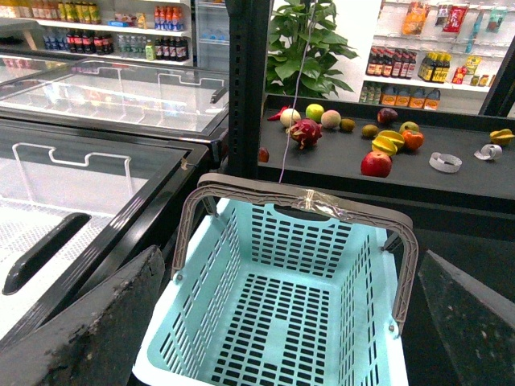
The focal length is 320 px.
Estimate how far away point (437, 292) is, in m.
0.090
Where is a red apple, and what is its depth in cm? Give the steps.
Pixel: (376, 164)
Opposite edges: (361, 162), (391, 165)
Size in pixels = sqrt((391 - 361)^2 + (165 - 162)^2) = 30 px
Real size ≈ 9.5 cm
Distance = focal length * real size / size in pixels = 320 * 9.5 / 30 = 101.3 cm
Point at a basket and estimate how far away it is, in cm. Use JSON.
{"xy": [282, 299], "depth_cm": 64.1}
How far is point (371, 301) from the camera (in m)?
0.458
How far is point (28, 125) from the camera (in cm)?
88.2
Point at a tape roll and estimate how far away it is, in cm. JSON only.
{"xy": [444, 162], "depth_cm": 118.8}
